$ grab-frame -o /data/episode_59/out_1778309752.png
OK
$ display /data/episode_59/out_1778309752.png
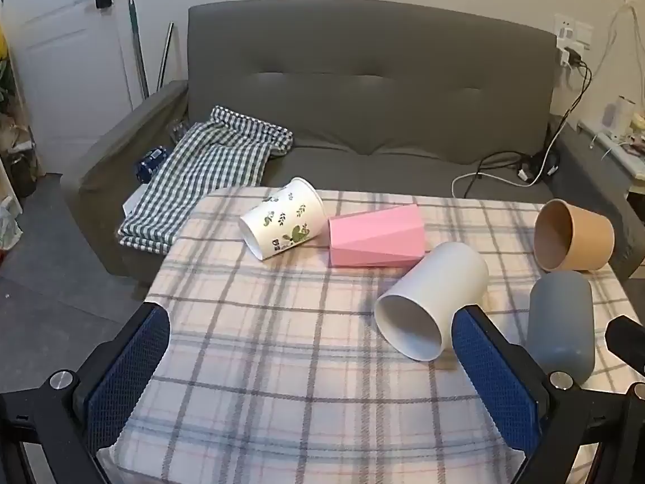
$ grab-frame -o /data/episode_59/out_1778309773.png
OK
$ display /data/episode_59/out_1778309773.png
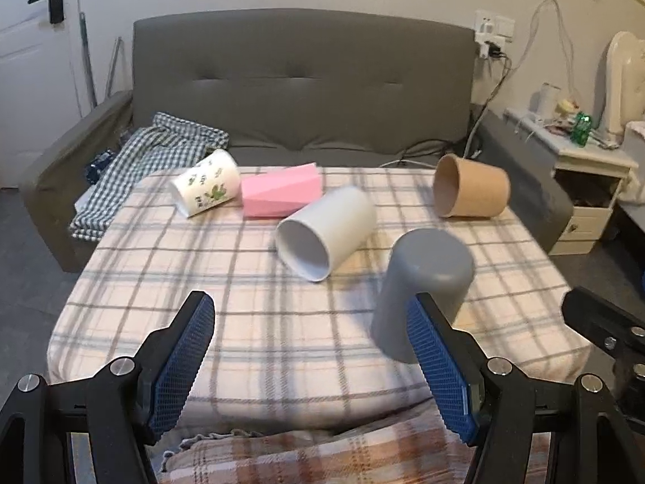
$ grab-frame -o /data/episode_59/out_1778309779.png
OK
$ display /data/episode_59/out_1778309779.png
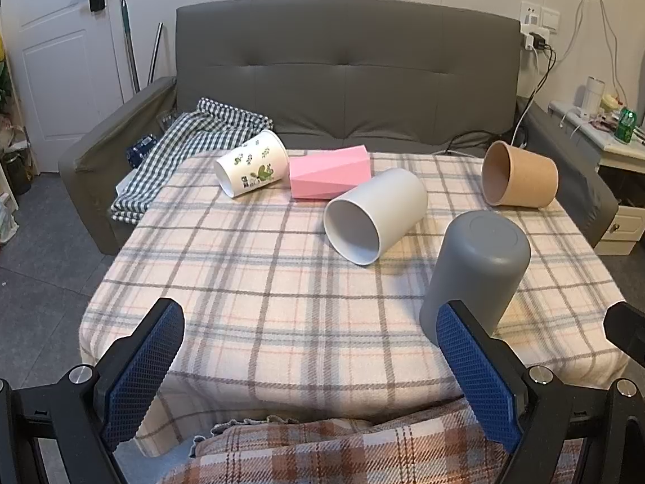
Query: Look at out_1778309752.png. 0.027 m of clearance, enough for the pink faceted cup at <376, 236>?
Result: No
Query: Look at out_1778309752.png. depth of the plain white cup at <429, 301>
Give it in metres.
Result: About 0.247 m
